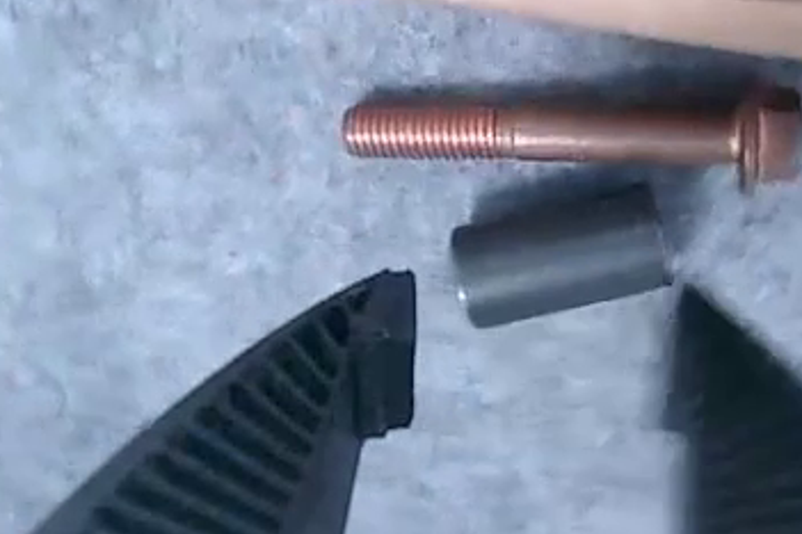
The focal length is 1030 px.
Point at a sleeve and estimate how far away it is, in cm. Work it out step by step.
Position in the image: (560, 252)
Edge pixels: (457, 278), (662, 232)
Span in the image = √((662 − 457)² + (278 − 232)²) = 210 px
Real span ≈ 3.4 cm
Distance = focal length × real span ÷ span in the image = 1030 × 3.4 ÷ 210 = 16.7 cm
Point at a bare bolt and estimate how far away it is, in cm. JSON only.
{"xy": [560, 135], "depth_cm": 16.8}
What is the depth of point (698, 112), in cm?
16.4
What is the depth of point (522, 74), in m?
0.177
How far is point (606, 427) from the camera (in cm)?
18.3
